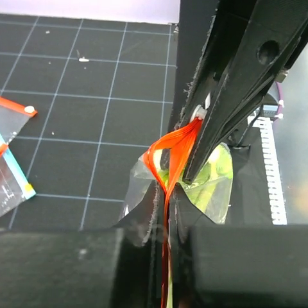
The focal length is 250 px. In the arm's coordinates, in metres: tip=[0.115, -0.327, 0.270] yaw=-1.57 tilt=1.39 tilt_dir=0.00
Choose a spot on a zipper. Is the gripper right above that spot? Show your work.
Zipper: at (173, 147)
Where the gripper would land: (166, 186)
Offset right in the picture ≈ 0.003 m
Offset up in the picture ≈ 0.013 m
Picture right, in the arm's axes = (cos(yaw), sin(yaw)) = (cos(-1.57), sin(-1.57)) = (0.001, -1.000)
Picture up, in the arm's axes = (-sin(yaw), cos(yaw)) = (1.000, 0.001)
Move = offset right * picture right + offset up * picture up = 0.003 * (0.001, -1.000) + 0.013 * (1.000, 0.001) = (0.013, -0.003) m
Goal = tip + move = (0.115, -0.327) + (0.013, -0.003) = (0.128, -0.330) m
Distance to move = sqrt(0.013^2 + (-0.003)^2) = 0.013 m
Lined up (within 0.02 m)? 0.013 < 0.02, so yes
